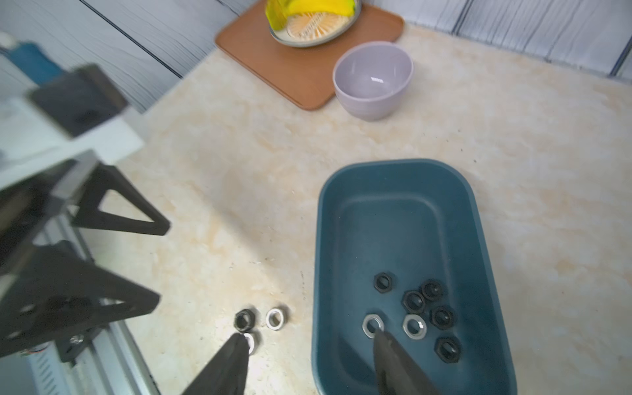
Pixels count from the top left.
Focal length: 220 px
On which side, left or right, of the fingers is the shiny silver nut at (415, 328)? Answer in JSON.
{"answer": "right"}
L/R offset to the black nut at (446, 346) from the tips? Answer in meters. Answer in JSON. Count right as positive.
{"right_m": 0.140}
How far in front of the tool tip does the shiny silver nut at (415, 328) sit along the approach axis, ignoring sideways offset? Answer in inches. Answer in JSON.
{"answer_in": 4.1}
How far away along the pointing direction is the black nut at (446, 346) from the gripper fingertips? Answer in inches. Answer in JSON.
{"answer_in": 3.4}
